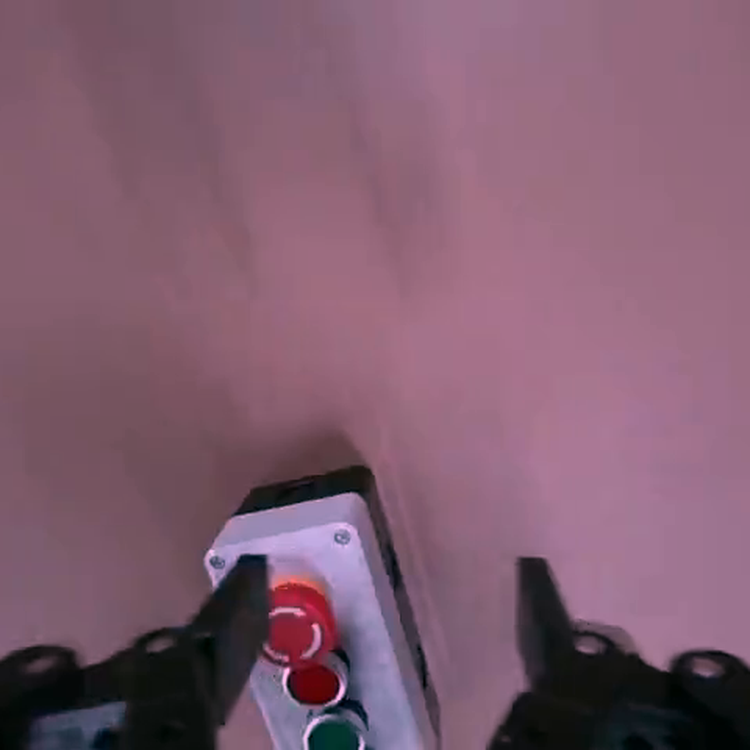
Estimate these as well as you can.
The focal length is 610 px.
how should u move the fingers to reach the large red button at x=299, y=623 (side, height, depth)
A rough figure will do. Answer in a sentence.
The gripper-frame move from the fingertips to the large red button at x=299, y=623 is 47 mm to the left, 62 mm down and 89 mm forward.
